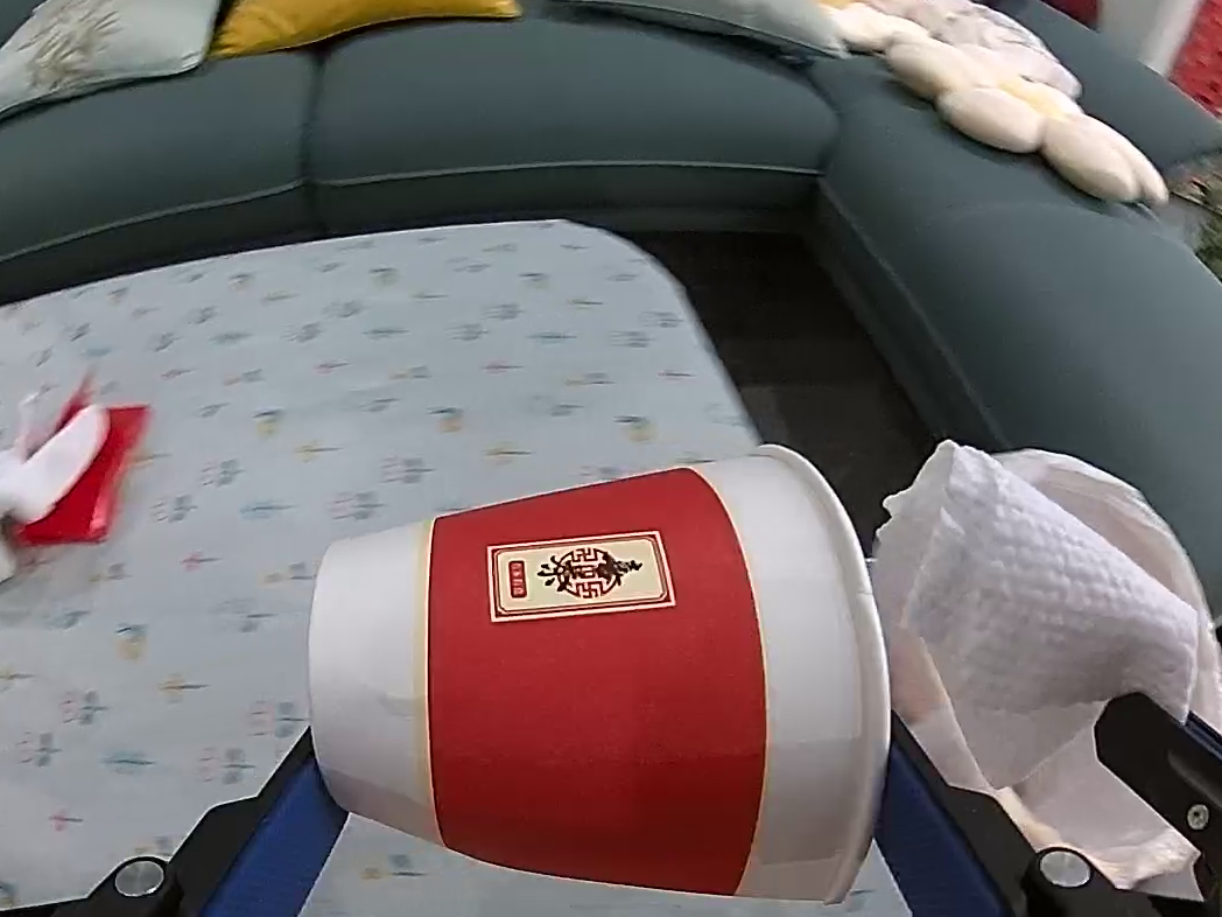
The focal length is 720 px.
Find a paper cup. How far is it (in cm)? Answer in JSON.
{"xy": [592, 680], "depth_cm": 9.9}
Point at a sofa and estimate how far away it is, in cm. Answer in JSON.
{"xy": [475, 117], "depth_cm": 73.7}
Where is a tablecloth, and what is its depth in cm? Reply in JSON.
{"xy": [358, 351], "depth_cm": 38.5}
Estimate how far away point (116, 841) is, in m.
0.220
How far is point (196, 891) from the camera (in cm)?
6.8
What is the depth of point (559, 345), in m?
0.405
